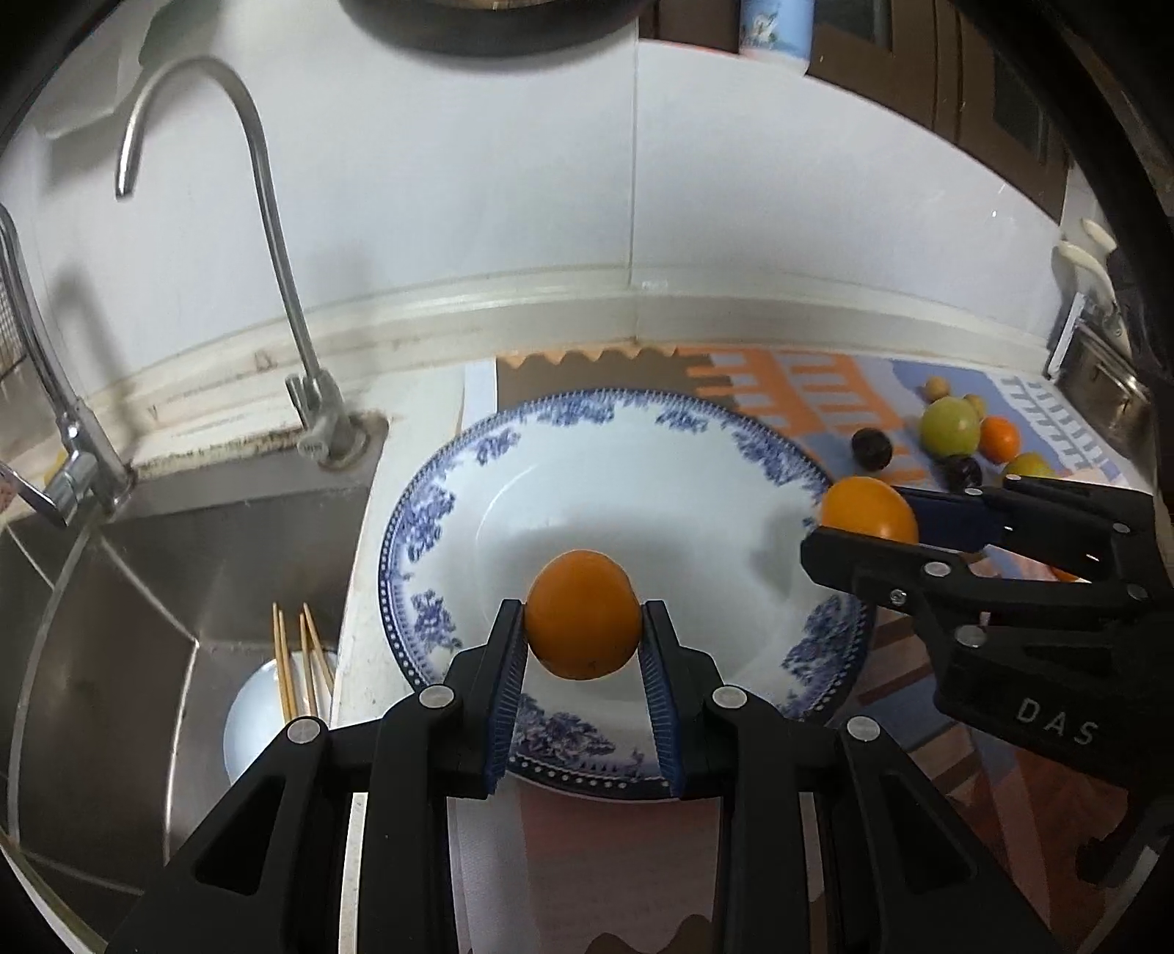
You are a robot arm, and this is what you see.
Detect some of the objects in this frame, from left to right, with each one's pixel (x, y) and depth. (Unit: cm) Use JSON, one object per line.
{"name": "silver faucet", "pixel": [329, 437], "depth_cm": 23.5}
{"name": "blue and white plate", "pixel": [706, 510], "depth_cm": 20.7}
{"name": "dark purple fruit", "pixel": [872, 450], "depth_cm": 22.3}
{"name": "green fruit", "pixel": [949, 426], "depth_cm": 22.3}

